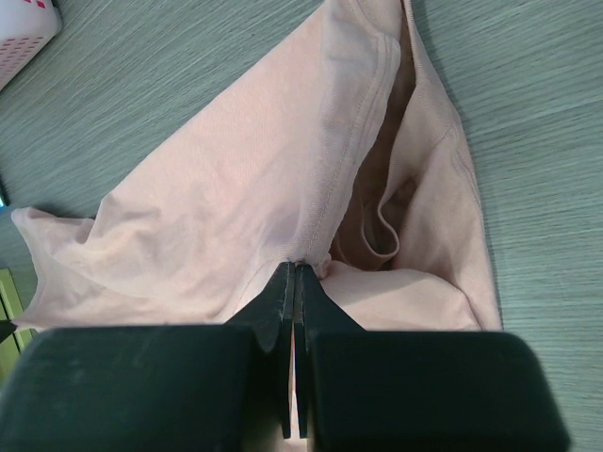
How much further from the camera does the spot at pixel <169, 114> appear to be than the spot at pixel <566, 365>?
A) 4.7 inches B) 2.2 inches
A
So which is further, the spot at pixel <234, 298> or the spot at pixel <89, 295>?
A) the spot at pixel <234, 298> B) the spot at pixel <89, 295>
B
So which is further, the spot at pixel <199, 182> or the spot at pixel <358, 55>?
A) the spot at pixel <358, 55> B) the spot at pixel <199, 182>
B
